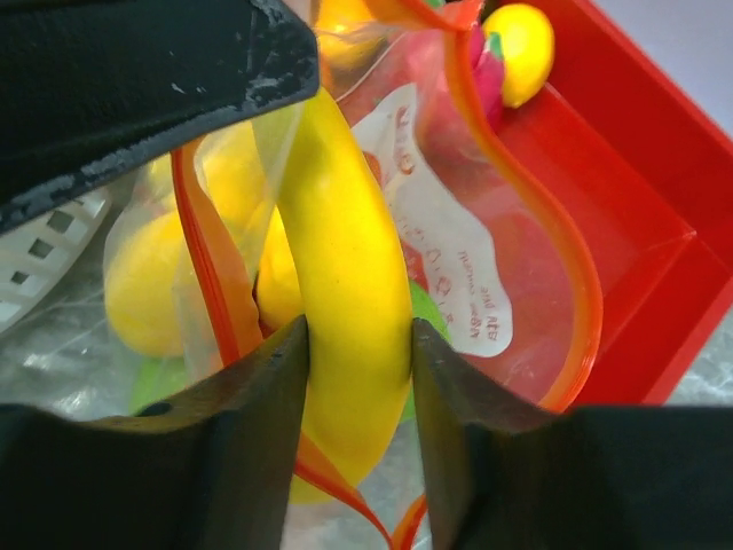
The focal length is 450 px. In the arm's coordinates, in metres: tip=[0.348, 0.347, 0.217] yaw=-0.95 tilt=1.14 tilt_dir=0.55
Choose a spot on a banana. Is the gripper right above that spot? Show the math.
Banana: pixel (337, 220)
Going straight down, the gripper lands at: (359, 328)
Offset right in the picture ≈ -0.009 m
Offset up in the picture ≈ 0.025 m
Picture right, in the arm's axes = (cos(yaw), sin(yaw)) = (cos(-0.95), sin(-0.95)) = (0.582, -0.813)
Picture up, in the arm's axes = (-sin(yaw), cos(yaw)) = (0.813, 0.582)
Move = offset right · picture right + offset up · picture up = -0.009 · (0.582, -0.813) + 0.025 · (0.813, 0.582) = (0.015, 0.022) m
New position = tip + move = (0.348, 0.347) + (0.015, 0.022) = (0.363, 0.369) m
Length of the move = √(0.015² + 0.022²) = 0.027 m
Lined up (within 0.02 m)? 0.027 ≥ 0.02, so no
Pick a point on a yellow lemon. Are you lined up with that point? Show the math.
Yellow lemon: pixel (525, 31)
Going straight down, the gripper lands at: (359, 328)
Offset right in the picture ≈ 0.150 m
Offset up in the picture ≈ 0.266 m
Picture right, in the arm's axes = (cos(yaw), sin(yaw)) = (cos(-0.95), sin(-0.95)) = (0.582, -0.813)
Picture up, in the arm's axes = (-sin(yaw), cos(yaw)) = (0.813, 0.582)
Move = offset right · picture right + offset up · picture up = 0.150 · (0.582, -0.813) + 0.266 · (0.813, 0.582) = (0.304, 0.033) m
New position = tip + move = (0.348, 0.347) + (0.304, 0.033) = (0.652, 0.380) m
Length of the move = √(0.304² + 0.033²) = 0.306 m
Lined up (within 0.02 m)? 0.306 ≥ 0.02, so no
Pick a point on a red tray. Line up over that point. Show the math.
Red tray: pixel (635, 160)
Going straight down, the gripper lands at: (359, 328)
Offset right in the picture ≈ 0.281 m
Offset up in the picture ≈ 0.190 m
Picture right, in the arm's axes = (cos(yaw), sin(yaw)) = (cos(-0.95), sin(-0.95)) = (0.582, -0.813)
Picture up, in the arm's axes = (-sin(yaw), cos(yaw)) = (0.813, 0.582)
Move = offset right · picture right + offset up · picture up = 0.281 · (0.582, -0.813) + 0.190 · (0.813, 0.582) = (0.318, -0.118) m
New position = tip + move = (0.348, 0.347) + (0.318, -0.118) = (0.666, 0.229) m
Length of the move = √(0.318² + (-0.118)²) = 0.339 m
Lined up before the move (within 0.02 m)? 0.339 ≥ 0.02, so no
